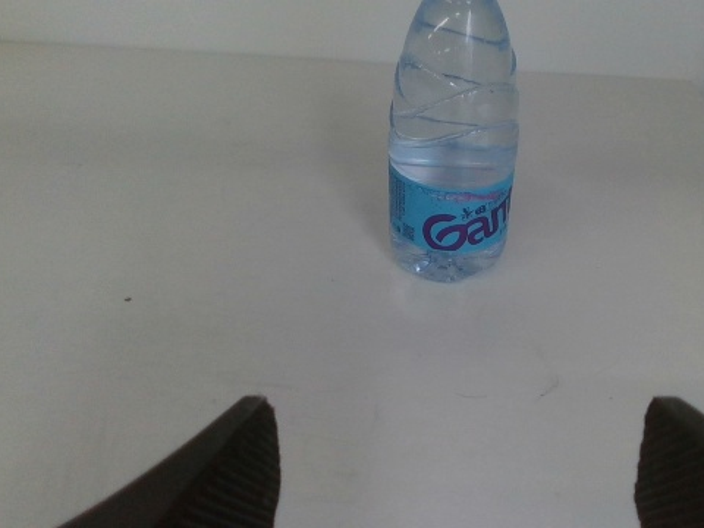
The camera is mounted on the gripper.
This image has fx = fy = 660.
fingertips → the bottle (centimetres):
20.7
